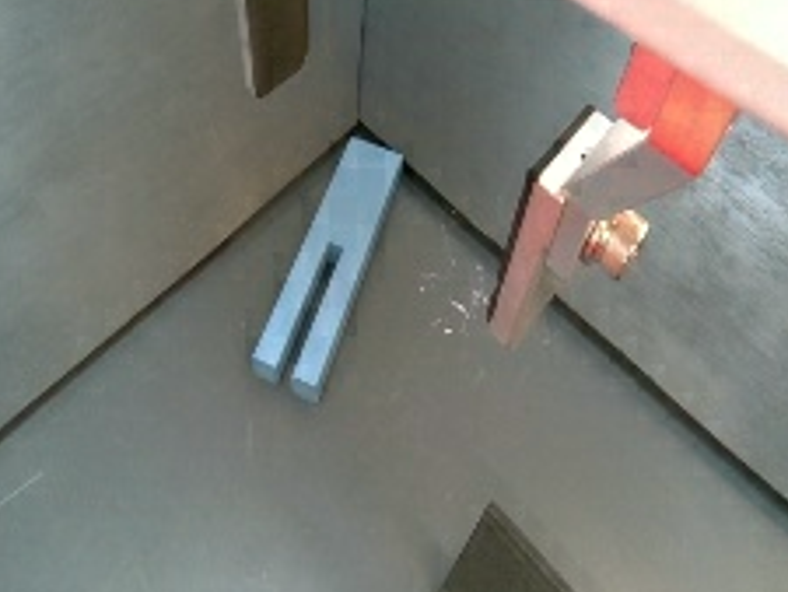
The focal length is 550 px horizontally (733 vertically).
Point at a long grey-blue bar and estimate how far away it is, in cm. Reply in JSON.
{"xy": [351, 204], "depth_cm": 36.2}
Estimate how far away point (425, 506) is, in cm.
28.6
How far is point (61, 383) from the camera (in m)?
0.317
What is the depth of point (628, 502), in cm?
28.7
